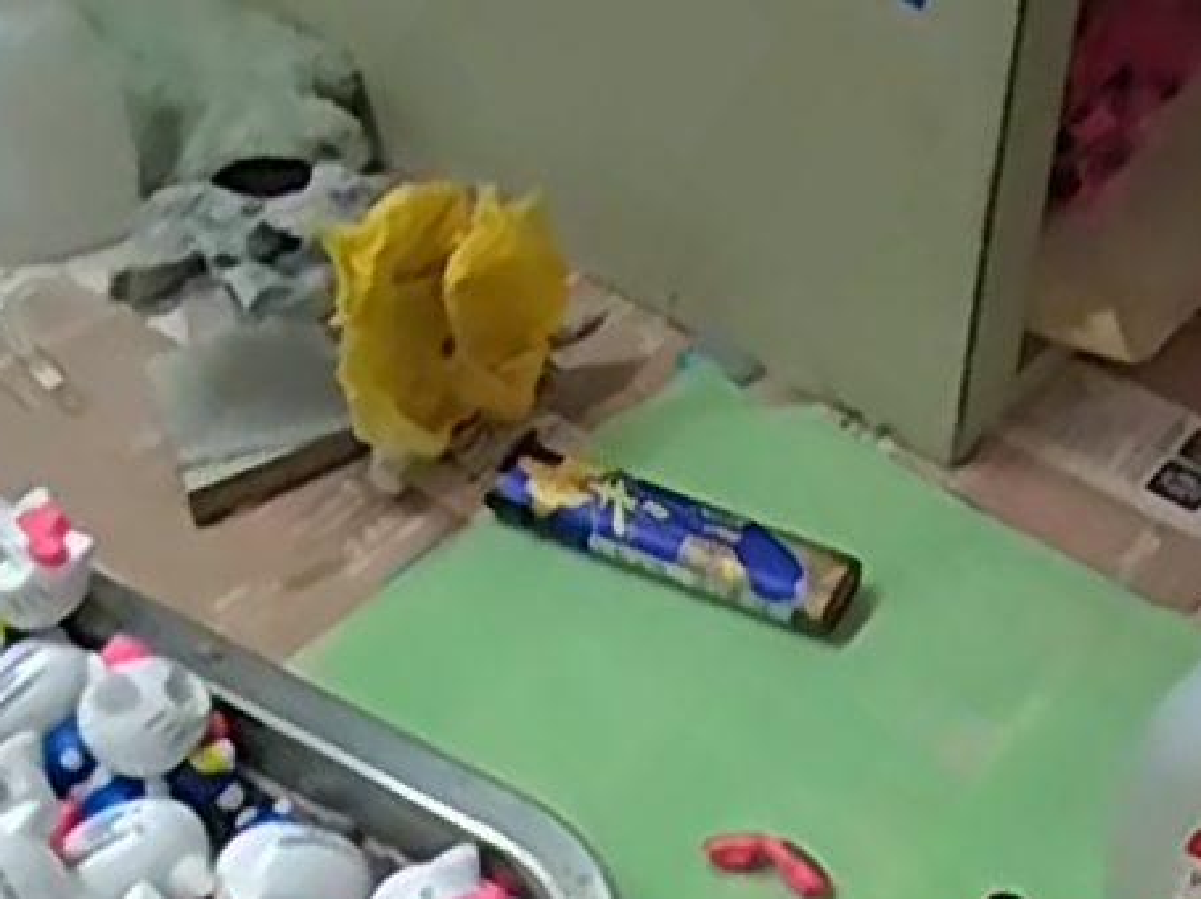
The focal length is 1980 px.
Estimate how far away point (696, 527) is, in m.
0.408
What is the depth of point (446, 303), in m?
0.400
